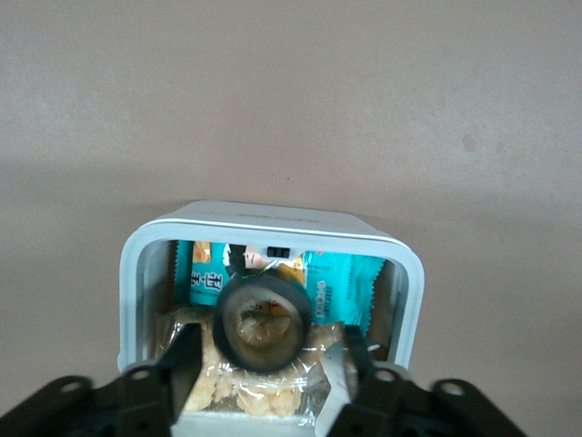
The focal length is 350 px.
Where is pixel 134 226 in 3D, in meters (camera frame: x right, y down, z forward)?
(-0.129, 0.003, 0.283)

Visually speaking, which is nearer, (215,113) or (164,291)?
(164,291)

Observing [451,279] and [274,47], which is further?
[451,279]

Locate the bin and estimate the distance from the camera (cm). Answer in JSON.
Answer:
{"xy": [409, 290], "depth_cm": 17.1}

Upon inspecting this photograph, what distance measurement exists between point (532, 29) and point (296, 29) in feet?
0.60

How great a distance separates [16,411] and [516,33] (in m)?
0.36

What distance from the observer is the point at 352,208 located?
0.29 meters

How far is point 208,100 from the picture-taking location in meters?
0.27

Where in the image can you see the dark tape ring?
[264,323]

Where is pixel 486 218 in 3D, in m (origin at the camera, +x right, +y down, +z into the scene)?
(0.165, -0.004, 0.299)

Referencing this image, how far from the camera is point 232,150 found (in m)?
0.28

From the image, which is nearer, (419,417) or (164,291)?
(419,417)

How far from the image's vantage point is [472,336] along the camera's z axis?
32.0 cm

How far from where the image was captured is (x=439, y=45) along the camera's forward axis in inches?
10.63

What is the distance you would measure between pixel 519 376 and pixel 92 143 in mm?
428

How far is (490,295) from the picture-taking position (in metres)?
0.31

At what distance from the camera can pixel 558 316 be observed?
1.056 feet

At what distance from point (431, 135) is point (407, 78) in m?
0.05

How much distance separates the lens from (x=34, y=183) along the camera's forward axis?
272mm
